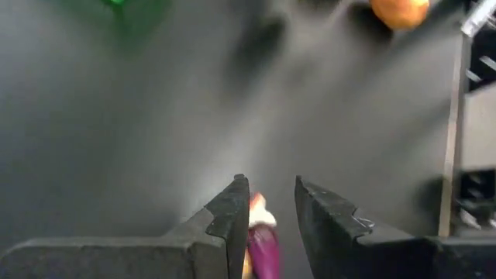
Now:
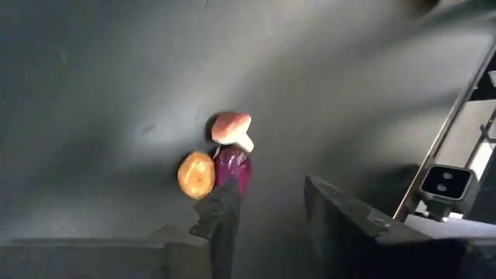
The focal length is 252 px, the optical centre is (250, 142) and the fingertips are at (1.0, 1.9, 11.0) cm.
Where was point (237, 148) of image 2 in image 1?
[261, 224]
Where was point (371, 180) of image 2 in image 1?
[406, 203]
